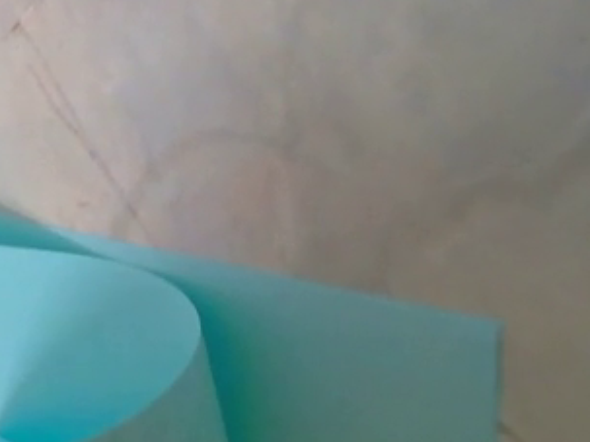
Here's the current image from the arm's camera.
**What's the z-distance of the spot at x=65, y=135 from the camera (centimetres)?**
7.7 cm

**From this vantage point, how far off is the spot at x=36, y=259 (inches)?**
3.4 in

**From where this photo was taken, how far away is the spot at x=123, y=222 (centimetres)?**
7.7 cm

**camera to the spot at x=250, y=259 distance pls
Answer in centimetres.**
6.8 cm

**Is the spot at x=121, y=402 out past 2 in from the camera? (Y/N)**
Y

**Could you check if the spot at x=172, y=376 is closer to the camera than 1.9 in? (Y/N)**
N

